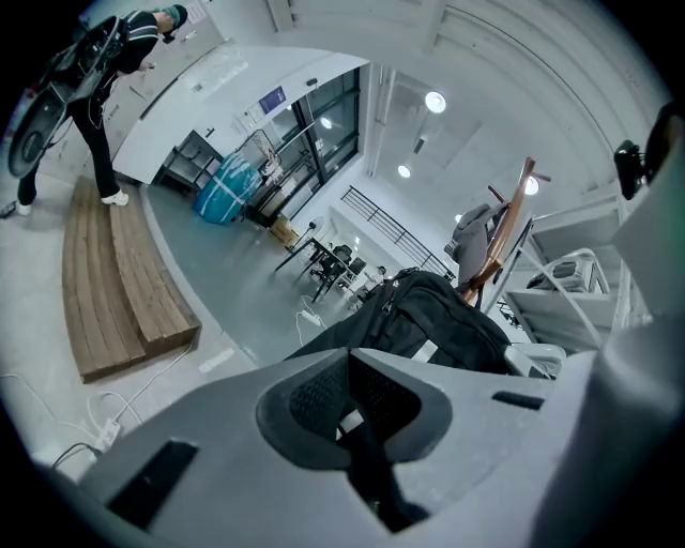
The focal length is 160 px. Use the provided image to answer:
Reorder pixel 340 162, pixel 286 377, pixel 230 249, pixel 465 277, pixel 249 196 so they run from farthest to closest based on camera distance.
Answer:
pixel 340 162
pixel 249 196
pixel 230 249
pixel 465 277
pixel 286 377

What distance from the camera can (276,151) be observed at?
9.044 ft

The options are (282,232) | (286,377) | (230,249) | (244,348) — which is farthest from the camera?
(282,232)

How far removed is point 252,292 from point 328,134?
14.503ft

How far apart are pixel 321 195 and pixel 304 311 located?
14.564 feet

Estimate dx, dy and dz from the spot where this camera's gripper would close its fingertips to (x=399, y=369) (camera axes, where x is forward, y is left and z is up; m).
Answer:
(-0.038, -0.020, 0.003)

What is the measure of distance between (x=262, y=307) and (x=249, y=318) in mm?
237

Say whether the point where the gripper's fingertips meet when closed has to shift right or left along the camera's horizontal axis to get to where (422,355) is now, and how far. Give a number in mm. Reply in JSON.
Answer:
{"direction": "right", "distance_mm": 131}

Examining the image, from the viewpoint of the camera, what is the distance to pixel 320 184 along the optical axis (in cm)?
505.2

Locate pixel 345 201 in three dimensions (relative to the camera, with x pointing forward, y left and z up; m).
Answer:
(6.090, -0.032, 2.735)

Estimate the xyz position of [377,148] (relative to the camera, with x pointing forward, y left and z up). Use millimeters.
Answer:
(4624, -1108, 4140)

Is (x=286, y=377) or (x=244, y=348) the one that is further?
(x=244, y=348)

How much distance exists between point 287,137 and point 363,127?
2669mm

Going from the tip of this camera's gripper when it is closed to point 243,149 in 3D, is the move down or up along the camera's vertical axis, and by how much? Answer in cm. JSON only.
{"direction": "up", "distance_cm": 203.2}

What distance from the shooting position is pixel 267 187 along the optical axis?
3340 mm

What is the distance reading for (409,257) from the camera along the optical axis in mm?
5709

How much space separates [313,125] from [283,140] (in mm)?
795

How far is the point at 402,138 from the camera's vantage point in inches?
148.45

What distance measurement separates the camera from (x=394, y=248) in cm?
578.7

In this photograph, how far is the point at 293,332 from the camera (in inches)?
50.85

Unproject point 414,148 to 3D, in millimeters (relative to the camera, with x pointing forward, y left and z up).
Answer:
(3803, -2040, 3563)

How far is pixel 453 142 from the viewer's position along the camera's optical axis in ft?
9.36

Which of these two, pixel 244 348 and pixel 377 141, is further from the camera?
pixel 377 141

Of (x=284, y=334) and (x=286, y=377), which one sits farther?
(x=284, y=334)

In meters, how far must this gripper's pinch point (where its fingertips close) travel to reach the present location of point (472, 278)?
0.32

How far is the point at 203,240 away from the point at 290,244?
3230 mm

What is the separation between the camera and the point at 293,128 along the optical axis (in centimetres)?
267.4
